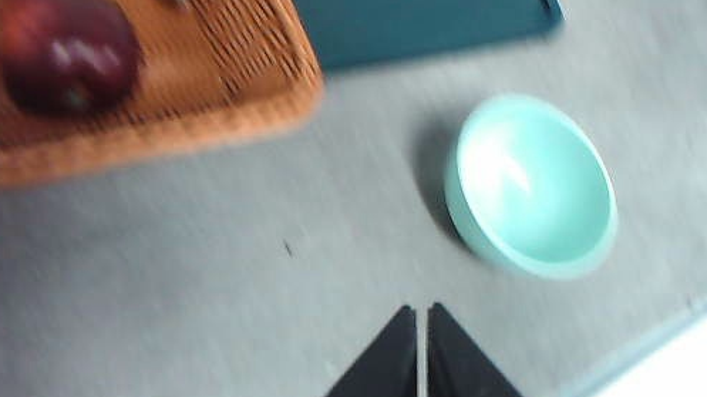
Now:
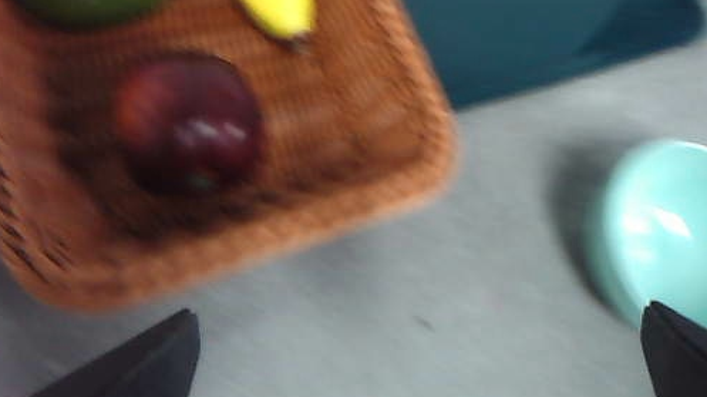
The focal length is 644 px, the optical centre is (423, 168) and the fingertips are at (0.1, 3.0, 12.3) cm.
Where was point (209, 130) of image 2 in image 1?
[86, 49]
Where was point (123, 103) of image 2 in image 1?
[7, 21]
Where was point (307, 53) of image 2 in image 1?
[191, 10]
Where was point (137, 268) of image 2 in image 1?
[6, 158]
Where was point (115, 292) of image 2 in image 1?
out of view
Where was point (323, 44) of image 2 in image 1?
[206, 2]
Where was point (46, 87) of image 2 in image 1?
out of view
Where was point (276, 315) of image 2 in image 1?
[143, 233]
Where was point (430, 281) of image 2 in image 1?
[296, 214]
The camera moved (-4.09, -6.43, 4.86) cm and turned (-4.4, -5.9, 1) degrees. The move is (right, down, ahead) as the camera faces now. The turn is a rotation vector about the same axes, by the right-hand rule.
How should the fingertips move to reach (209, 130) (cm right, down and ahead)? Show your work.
In image 1: (86, 49)
Lens distortion: small
Corrected for the turn = (86, 49) rotated by (4.4, 5.9, -1) degrees = (159, 9)
Disparity in y = 9 - 130 = -121 px
Pixels from centre = 9 - 168 = -159 px
Depth = (focal length * move down - pixels from centre * move ahead) / disparity = (644 * (-6.43) - (-159) * 4.86) / (-121) = (-4140.92 - (-772.74)) / (-121) = -3368.18 / (-121) = 27.8 cm
Right of the camera = (x - centre x) * depth / focal length = (209 - 423) * 27.8 / 644 = -9.2 cm
Down from the camera = (y - centre y) * depth / focal length = (130 - 168) * 27.8 / 644 = -1.6 cm
From the fingertips = (right, down, depth) - fingertips = (-9.2, -1.6, 27.8) - (0.1, 3.0, 12.3) = (-9.3, -4.6, 15.5) cm
Between the fingers? no
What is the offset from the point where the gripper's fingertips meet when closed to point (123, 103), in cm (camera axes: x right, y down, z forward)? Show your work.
In image 1: (7, 21)
Lens distortion: small
Corrected for the turn = (7, 21) rotated by (4.4, 5.9, -1) degrees = (86, -15)
Disparity in y = -15 - 103 = -118 px
Pixels from centre = -15 - 168 = -183 px
Depth = (focal length * move down - pixels from centre * move ahead) / disparity = (644 * (-6.43) - (-183) * 4.86) / (-118) = (-4140.92 - (-889.38)) / (-118) = -3251.54 / (-118) = 27.6 cm
Right of the camera = (x - centre x) * depth / focal length = (123 - 423) * 27.6 / 644 = -12.9 cm
Down from the camera = (y - centre y) * depth / focal length = (103 - 168) * 27.6 / 644 = -2.8 cm
From the fingertips = (right, down, depth) - fingertips = (-12.9, -2.8, 27.6) - (0.1, 3.0, 12.3) = (-13.0, -5.8, 15.3) cm
Between the fingers? no
